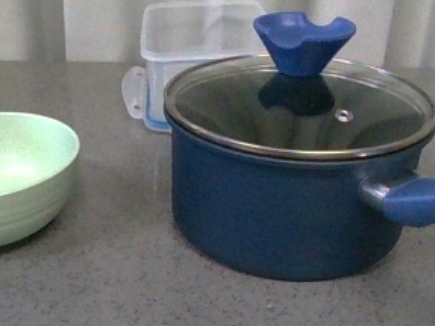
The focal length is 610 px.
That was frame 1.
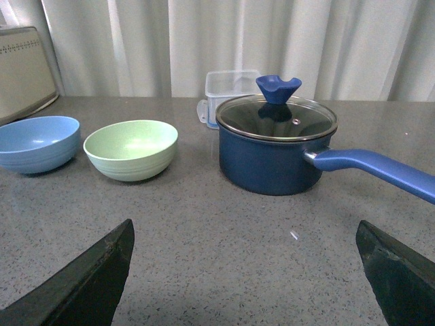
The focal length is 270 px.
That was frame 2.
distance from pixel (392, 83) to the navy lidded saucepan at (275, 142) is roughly 60 centimetres
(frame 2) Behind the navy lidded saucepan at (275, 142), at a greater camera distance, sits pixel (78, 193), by 6 centimetres.
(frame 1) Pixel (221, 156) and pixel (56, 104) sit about 34 centimetres from each other.
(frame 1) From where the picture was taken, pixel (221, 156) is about 34 centimetres away.
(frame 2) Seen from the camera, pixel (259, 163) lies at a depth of 34 centimetres.
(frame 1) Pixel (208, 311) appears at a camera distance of 34 centimetres.
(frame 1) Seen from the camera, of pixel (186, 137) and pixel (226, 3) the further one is pixel (226, 3).
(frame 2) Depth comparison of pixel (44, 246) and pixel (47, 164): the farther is pixel (47, 164).
